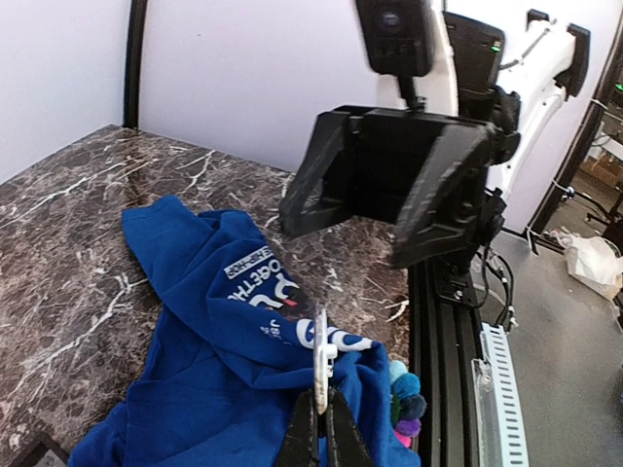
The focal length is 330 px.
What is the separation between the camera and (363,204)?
0.207 metres

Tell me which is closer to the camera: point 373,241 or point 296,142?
point 373,241

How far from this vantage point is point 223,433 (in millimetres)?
194

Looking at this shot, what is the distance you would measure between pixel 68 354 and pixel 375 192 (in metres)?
0.316

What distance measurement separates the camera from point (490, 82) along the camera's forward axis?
0.205 meters

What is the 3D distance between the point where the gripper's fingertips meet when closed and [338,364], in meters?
0.096

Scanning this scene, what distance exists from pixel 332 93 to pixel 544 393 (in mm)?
619

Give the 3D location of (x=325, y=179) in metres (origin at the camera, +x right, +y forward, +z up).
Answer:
(0.010, 0.186, 0.029)

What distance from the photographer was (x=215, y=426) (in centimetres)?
23.2

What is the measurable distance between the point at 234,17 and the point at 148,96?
0.960 feet

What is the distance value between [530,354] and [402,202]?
380 millimetres

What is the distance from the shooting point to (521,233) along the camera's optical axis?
2.218 feet

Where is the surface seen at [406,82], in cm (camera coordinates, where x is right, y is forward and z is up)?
(5.9, 17.8, 8.8)

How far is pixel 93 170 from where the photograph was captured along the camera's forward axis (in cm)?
51.4

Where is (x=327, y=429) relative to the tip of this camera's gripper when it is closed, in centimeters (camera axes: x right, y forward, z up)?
(0.3, -2.0, 0.5)

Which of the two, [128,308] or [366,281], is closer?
[128,308]

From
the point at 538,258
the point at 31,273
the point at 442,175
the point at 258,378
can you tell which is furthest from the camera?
the point at 538,258

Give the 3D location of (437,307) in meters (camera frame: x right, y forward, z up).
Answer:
(0.183, 0.436, -0.107)

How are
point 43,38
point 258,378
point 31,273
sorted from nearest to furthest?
point 258,378, point 31,273, point 43,38

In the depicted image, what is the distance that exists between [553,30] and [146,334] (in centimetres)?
59.0

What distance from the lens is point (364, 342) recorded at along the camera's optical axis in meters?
0.208

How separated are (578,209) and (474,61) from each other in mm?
4572

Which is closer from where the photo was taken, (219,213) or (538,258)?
(219,213)

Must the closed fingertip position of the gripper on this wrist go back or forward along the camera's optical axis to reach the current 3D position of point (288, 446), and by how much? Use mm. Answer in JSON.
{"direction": "back", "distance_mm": 26}

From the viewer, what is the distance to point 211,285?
0.300 m

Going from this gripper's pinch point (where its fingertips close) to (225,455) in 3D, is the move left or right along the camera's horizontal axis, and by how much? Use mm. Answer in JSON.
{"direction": "left", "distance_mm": 50}

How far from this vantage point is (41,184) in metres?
0.445
